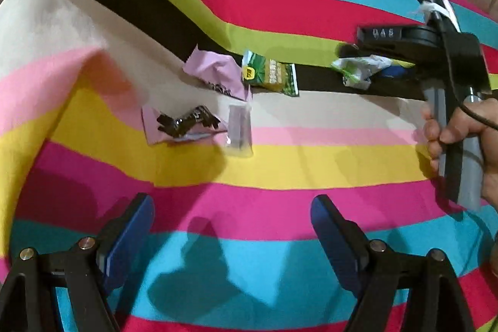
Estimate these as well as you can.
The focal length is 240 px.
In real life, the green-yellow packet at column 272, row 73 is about 7 centimeters long.
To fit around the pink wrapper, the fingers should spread 4 centimeters.
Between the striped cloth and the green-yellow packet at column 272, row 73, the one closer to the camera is the striped cloth.
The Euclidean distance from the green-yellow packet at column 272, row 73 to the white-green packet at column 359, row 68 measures 11 centimeters.
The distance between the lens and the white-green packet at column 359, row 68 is 25 centimeters.
